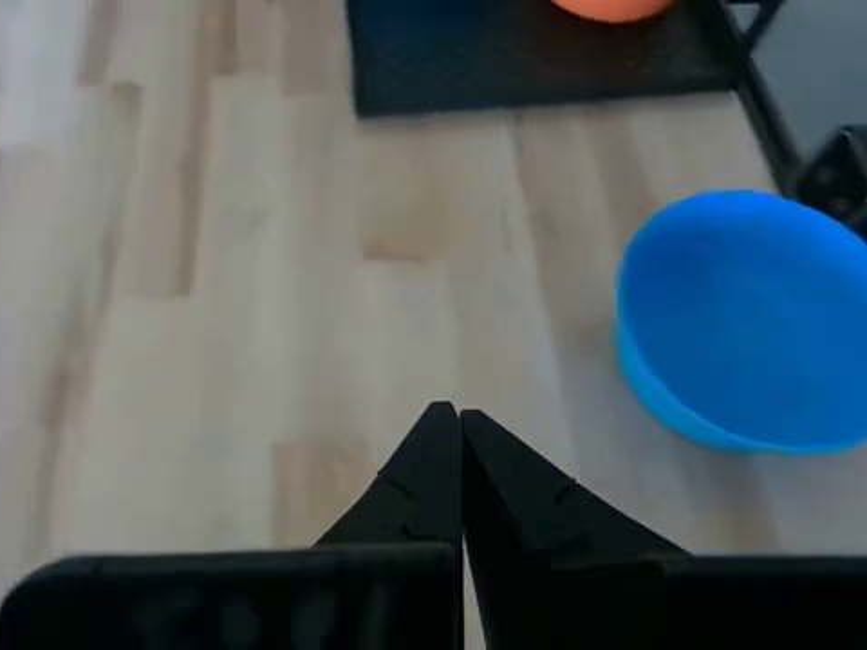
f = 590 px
Query: How far must the arm move sideways so the gripper is aligned with the blue mini bowl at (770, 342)?
1) 16.3cm to the right 2) 16.3cm to the left
Result: 1
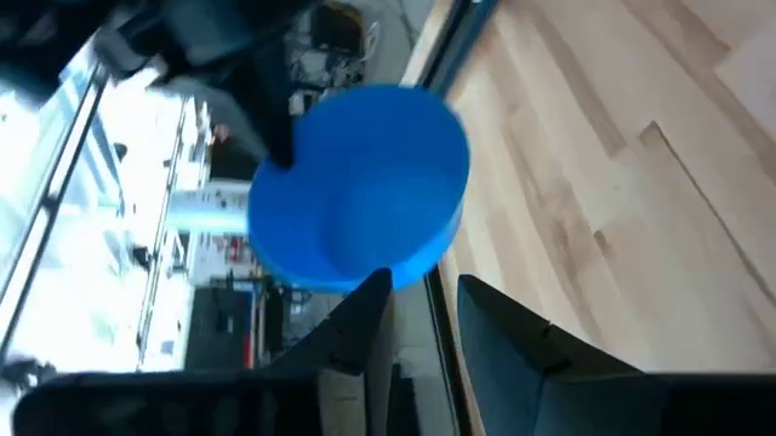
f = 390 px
Query: How far must the arm move sideways so the gripper is aligned with the blue bowl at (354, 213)?
1) 3.2cm to the left 2) 3.2cm to the right
Result: 1
